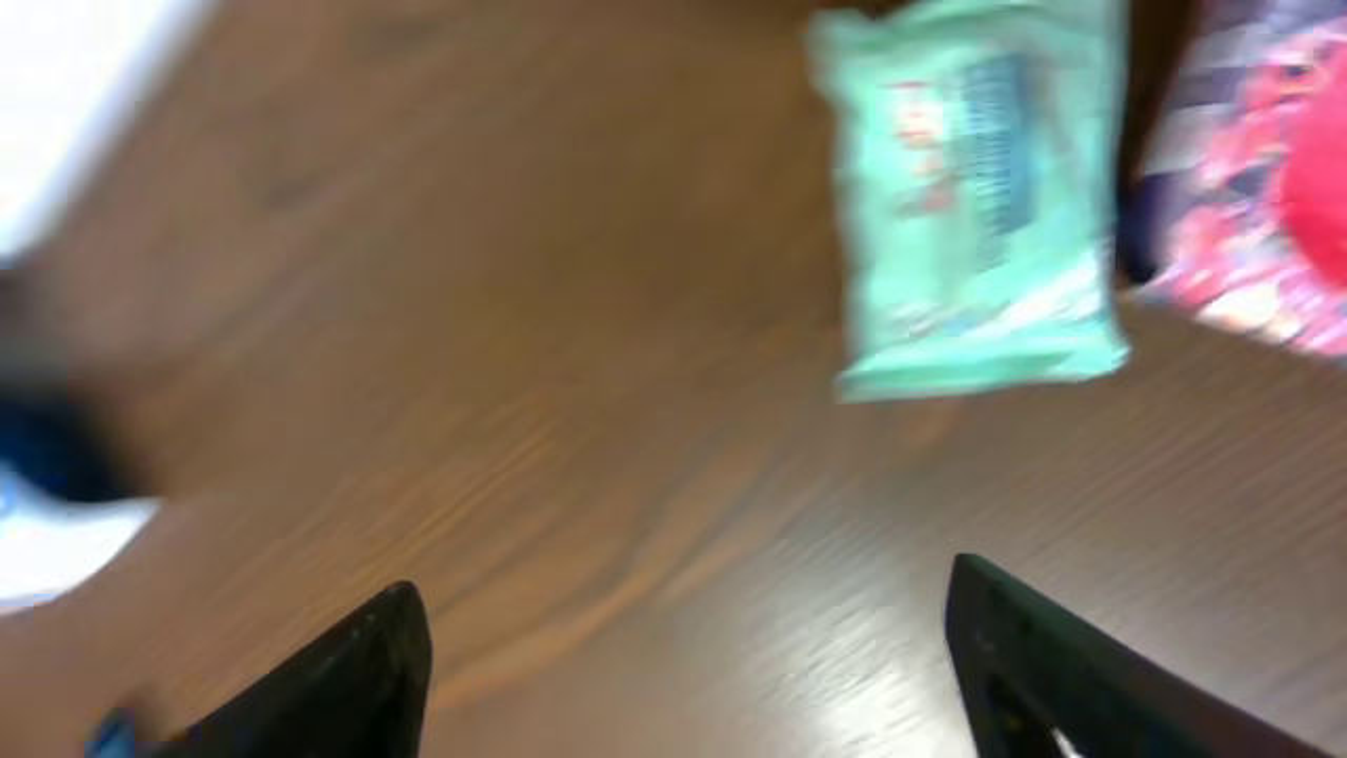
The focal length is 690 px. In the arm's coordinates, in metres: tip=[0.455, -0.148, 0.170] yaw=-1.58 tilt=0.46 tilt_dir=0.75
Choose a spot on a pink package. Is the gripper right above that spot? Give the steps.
Pink package: pixel (1263, 192)
Where the gripper would land: (819, 427)
Gap right in the picture ≈ 0.106 m
Gap up in the picture ≈ 0.072 m
Picture right, in the arm's axes = (cos(yaw), sin(yaw)) = (cos(-1.58), sin(-1.58)) = (-0.009, -1.000)
Picture up, in the arm's axes = (-sin(yaw), cos(yaw)) = (1.000, -0.009)
Move = gap right · picture right + gap up · picture up = 0.106 · (-0.009, -1.000) + 0.072 · (1.000, -0.009) = (0.071, -0.107) m
Goal = tip + move = (0.455, -0.148) + (0.071, -0.107) = (0.526, -0.255) m
Length of the move = √(0.071² + (-0.107)²) = 0.128 m
Lined up (within 0.02 m)? 0.128 ≥ 0.02, so no
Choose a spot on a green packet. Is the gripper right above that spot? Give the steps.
Green packet: pixel (973, 201)
Where the gripper would land: (819, 427)
Gap right in the picture ≈ 0.048 m
Gap up in the picture ≈ 0.077 m
Picture right, in the arm's axes = (cos(yaw), sin(yaw)) = (cos(-1.58), sin(-1.58)) = (-0.009, -1.000)
Picture up, in the arm's axes = (-sin(yaw), cos(yaw)) = (1.000, -0.009)
Move = gap right · picture right + gap up · picture up = 0.048 · (-0.009, -1.000) + 0.077 · (1.000, -0.009) = (0.077, -0.049) m
Goal = tip + move = (0.455, -0.148) + (0.077, -0.049) = (0.532, -0.197) m
Length of the move = √(0.077² + (-0.049)²) = 0.091 m
Lined up (within 0.02 m)? 0.091 ≥ 0.02, so no
